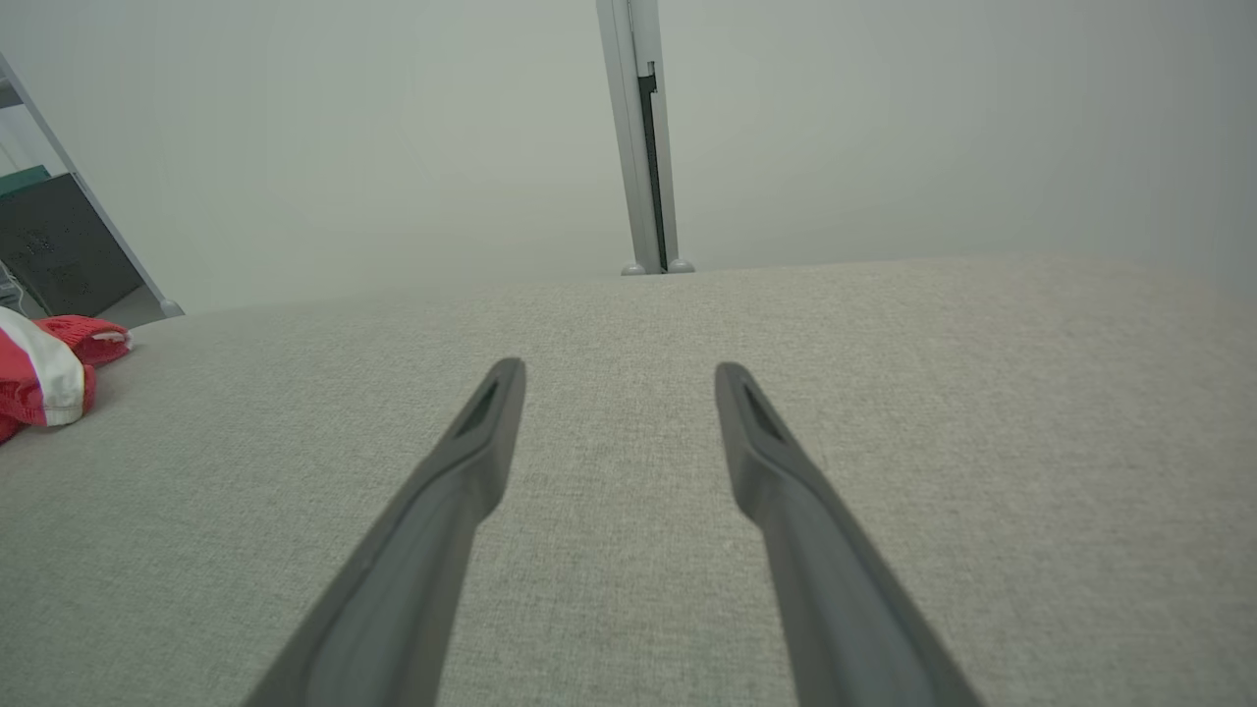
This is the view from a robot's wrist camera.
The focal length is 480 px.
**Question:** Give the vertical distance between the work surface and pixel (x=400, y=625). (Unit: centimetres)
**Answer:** 11.8 cm

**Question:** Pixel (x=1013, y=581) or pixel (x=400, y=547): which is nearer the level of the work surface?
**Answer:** pixel (x=1013, y=581)

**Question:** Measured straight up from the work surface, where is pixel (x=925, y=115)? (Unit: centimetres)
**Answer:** 3.7 cm

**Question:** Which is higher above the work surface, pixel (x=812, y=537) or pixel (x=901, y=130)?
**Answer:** pixel (x=812, y=537)

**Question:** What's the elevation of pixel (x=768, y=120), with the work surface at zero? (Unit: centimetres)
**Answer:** 4.7 cm

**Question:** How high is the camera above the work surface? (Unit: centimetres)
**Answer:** 17.3 cm

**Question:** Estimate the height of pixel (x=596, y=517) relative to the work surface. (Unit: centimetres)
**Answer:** 0.0 cm

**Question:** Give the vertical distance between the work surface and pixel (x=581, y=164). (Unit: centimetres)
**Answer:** 1.9 cm

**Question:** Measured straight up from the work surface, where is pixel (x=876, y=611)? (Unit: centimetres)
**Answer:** 11.0 cm

